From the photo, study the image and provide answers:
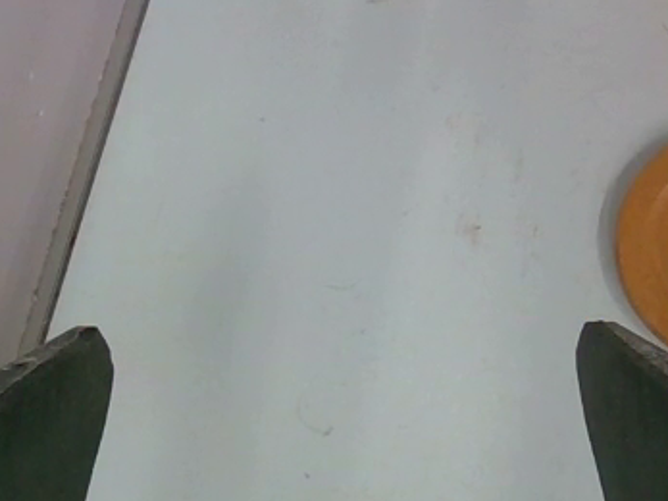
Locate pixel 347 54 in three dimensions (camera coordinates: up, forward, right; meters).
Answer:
(0.082, 0.346, 0.006)

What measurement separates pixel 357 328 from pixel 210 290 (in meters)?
0.064

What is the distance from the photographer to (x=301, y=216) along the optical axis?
1.088ft

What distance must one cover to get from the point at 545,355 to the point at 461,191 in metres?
0.069

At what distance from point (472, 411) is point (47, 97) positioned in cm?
24.5

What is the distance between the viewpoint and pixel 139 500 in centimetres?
32.0

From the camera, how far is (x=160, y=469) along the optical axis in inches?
12.63

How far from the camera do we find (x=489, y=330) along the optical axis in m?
0.298

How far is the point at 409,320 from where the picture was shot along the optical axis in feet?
1.009

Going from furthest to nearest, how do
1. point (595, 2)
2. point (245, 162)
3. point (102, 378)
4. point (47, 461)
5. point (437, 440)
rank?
point (245, 162)
point (595, 2)
point (437, 440)
point (102, 378)
point (47, 461)

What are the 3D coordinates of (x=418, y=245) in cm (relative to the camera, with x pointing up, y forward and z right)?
(0.2, 31.4, 3.2)

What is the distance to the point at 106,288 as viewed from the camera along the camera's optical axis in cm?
34.9

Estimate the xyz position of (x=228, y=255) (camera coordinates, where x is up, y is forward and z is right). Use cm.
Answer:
(-0.2, 33.7, -4.3)

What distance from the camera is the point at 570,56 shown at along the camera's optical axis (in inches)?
12.46

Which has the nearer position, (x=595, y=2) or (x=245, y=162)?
(x=595, y=2)

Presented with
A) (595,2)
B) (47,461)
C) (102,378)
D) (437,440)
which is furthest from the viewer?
(595,2)

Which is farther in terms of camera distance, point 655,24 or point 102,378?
point 655,24

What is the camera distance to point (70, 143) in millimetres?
393

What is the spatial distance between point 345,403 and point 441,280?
0.058 metres

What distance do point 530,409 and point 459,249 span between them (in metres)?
0.063

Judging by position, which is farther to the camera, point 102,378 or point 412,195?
point 412,195

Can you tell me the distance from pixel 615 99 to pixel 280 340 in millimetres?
156

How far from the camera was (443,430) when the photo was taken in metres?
0.293
